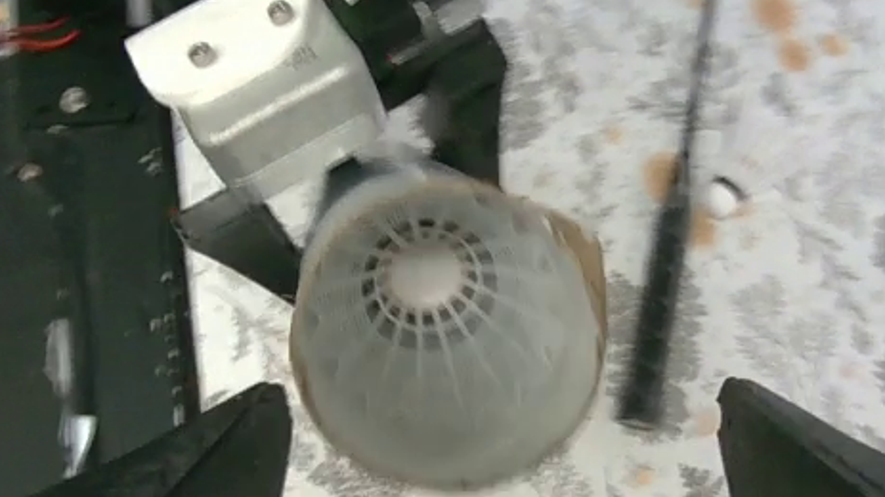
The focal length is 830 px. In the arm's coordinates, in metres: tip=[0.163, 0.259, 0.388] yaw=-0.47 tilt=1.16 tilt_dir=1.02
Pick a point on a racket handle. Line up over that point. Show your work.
Racket handle: pixel (664, 266)
Going straight down, the gripper lands at: (474, 418)
Offset right in the picture ≈ 0.184 m
Offset up in the picture ≈ 0.153 m
Picture right, in the arm's axes = (cos(yaw), sin(yaw)) = (cos(-0.47), sin(-0.47)) = (0.892, -0.453)
Picture up, in the arm's axes = (-sin(yaw), cos(yaw)) = (0.453, 0.892)
Move = offset right × picture right + offset up × picture up = 0.184 × (0.892, -0.453) + 0.153 × (0.453, 0.892) = (0.233, 0.053) m
New position = tip + move = (0.163, 0.259) + (0.233, 0.053) = (0.396, 0.312) m
Length of the move = √(0.233² + 0.053²) = 0.239 m
Lined up before the move (within 0.02 m)? 0.239 ≥ 0.02, so no
